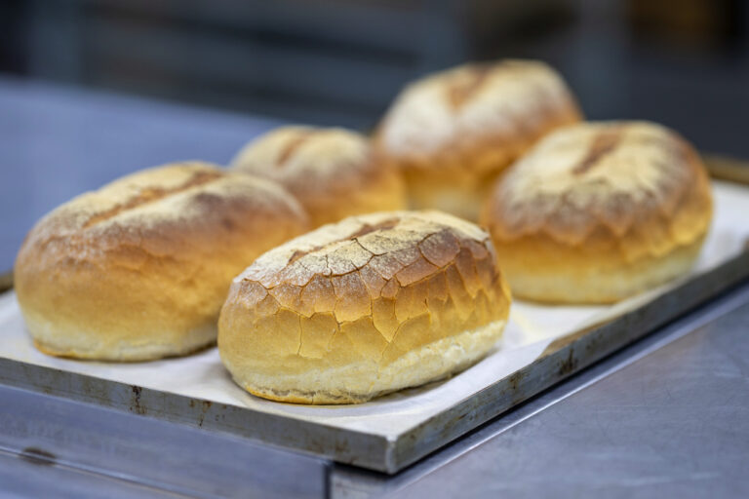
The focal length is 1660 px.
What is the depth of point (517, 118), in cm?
144.6
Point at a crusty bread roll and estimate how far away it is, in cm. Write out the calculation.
Pixel: (146, 259)
Edges: (23, 315), (290, 195)
Apparent size = sqrt((290 - 23)^2 + (315 - 195)^2) = 293 px
True size ≈ 20.0 cm
Distance from the camera = focal length * true size / apparent size = 1660 * 20.0 / 293 = 113.3 cm
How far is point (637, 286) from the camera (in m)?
1.224
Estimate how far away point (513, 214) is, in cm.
125.3
